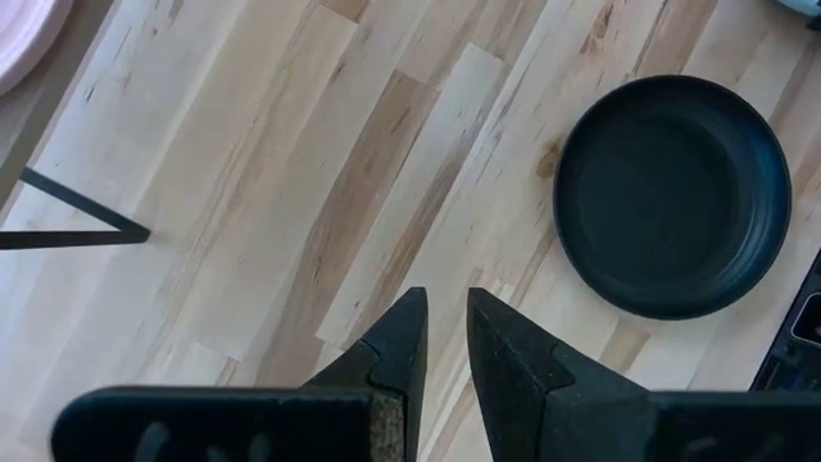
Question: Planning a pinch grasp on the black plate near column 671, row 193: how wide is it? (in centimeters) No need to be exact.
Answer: 20 centimeters

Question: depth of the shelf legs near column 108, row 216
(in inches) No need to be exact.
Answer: 13 inches

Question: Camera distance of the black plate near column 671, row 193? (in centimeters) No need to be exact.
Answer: 35 centimeters

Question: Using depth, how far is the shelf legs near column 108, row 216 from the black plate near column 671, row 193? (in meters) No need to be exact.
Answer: 0.47 meters

